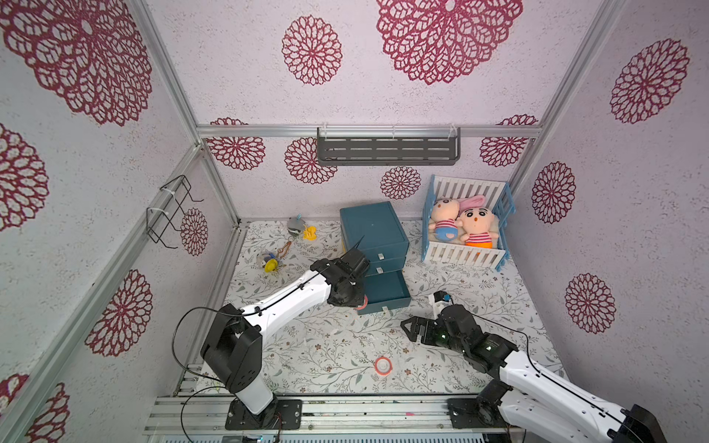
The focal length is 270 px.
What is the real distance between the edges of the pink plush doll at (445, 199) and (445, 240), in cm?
16.9
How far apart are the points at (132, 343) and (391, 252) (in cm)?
74.9
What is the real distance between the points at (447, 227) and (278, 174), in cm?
70.4
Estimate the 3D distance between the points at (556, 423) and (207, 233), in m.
1.166
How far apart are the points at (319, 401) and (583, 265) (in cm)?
87.1
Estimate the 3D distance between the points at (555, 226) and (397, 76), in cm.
71.9
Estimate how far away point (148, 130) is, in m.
0.750
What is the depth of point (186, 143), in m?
0.929
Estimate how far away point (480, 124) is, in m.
0.955
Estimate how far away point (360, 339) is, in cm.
89.6
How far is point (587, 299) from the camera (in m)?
0.802
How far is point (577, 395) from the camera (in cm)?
47.1
